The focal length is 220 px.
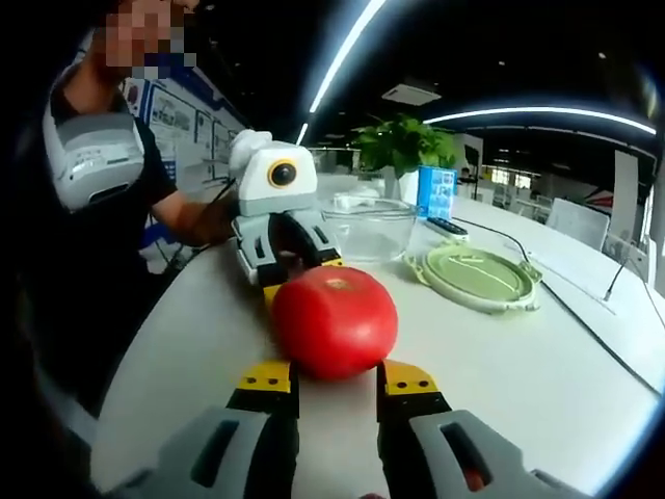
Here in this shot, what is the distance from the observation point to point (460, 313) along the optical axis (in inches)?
7.05

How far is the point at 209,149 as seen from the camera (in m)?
2.650

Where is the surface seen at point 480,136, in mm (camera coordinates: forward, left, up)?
(4484, -3754, 3257)

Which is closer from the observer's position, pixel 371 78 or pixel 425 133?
pixel 425 133

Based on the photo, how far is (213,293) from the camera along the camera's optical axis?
0.648 feet

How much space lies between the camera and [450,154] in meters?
0.565

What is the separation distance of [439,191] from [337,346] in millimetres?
525

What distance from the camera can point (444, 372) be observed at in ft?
0.393

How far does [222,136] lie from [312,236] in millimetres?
4284

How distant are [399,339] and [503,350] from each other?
0.090m

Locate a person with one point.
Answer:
(91, 260)

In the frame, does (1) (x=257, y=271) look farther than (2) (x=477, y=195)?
No

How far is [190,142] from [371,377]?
3.127 meters

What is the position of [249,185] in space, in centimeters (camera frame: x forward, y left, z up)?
(17.5, 8.2, 6.2)

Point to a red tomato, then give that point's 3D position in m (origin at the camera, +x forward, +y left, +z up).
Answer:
[335,320], at (0.087, 0.003, -0.026)

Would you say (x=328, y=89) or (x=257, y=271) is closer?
(x=257, y=271)

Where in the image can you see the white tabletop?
(540,385)

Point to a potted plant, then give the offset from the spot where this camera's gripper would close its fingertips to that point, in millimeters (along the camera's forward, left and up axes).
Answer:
(400, 146), offset (470, -165, 392)

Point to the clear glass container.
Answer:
(366,224)

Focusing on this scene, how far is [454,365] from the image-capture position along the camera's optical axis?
12.4 centimetres

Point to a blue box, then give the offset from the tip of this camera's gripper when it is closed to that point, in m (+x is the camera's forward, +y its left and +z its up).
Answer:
[436,192], offset (0.379, -0.227, 0.216)

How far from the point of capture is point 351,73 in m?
2.877

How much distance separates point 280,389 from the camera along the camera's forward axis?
0.072 m
